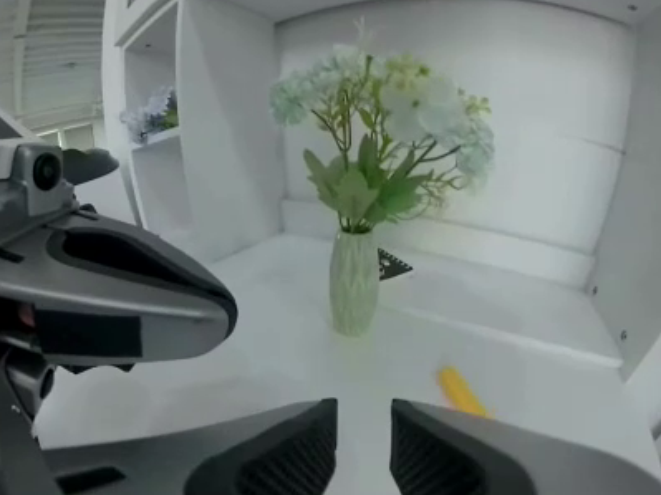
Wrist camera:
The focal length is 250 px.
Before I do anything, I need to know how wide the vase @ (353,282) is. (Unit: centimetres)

Best guess: 4.9 centimetres.

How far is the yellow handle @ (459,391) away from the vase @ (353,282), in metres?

I'd say 0.147 metres.

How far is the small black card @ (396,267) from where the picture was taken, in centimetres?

Its depth is about 40.1 centimetres.

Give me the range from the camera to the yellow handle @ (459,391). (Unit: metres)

It's roughly 0.216 metres from the lens.

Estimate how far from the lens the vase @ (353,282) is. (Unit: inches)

Somewhere near 9.7 inches.

